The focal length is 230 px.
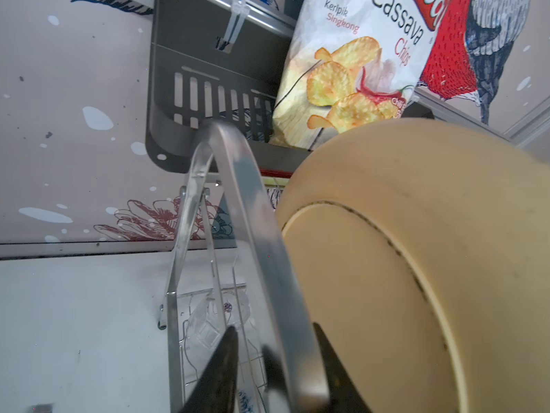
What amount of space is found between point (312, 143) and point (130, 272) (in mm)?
402

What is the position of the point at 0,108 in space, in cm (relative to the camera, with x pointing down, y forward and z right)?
(-10.2, 25.2, -30.7)

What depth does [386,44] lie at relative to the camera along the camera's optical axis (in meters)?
0.217

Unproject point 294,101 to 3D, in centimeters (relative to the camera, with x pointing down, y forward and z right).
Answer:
(-9.5, 22.1, 1.9)

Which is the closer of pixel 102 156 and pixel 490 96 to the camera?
pixel 102 156

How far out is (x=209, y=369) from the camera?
0.071 meters

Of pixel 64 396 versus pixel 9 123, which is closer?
pixel 9 123

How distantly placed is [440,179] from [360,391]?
106 millimetres

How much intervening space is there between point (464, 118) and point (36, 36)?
0.647 meters

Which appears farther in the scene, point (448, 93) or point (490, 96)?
point (490, 96)

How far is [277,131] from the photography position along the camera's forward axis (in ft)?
0.739

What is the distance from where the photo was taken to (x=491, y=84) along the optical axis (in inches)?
17.86

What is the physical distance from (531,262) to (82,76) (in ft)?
1.246

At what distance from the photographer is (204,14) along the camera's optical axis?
199 mm

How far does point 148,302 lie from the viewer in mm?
410

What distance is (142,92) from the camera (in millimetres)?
288

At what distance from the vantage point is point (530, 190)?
2.96 inches
